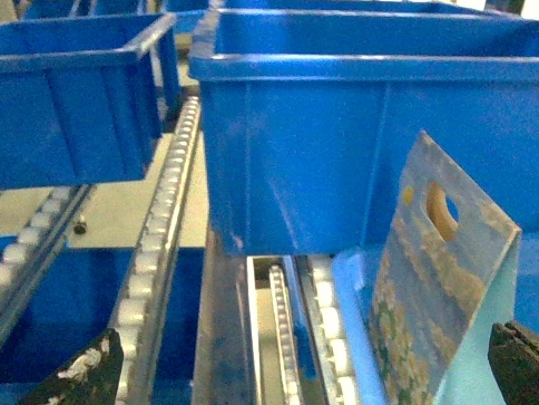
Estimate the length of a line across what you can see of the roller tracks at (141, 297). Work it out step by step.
Physical span ≈ 4.4 cm
Opposite edges: (119, 293), (166, 302)
Span in the image = √((166 − 119)² + (302 − 293)²) = 48 px
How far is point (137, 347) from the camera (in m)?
0.355
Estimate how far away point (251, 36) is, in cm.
60.4
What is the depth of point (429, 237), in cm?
24.6
